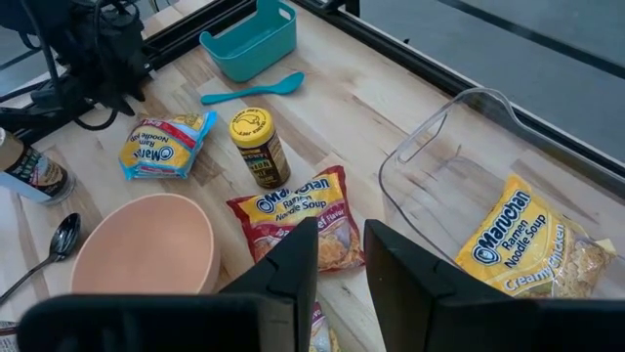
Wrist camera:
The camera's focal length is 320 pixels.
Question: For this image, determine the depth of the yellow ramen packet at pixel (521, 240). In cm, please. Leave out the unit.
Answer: 29.1

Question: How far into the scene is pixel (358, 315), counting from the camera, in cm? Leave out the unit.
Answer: 33.1

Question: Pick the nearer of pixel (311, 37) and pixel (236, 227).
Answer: pixel (236, 227)

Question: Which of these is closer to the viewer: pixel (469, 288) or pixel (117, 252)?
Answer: pixel (469, 288)

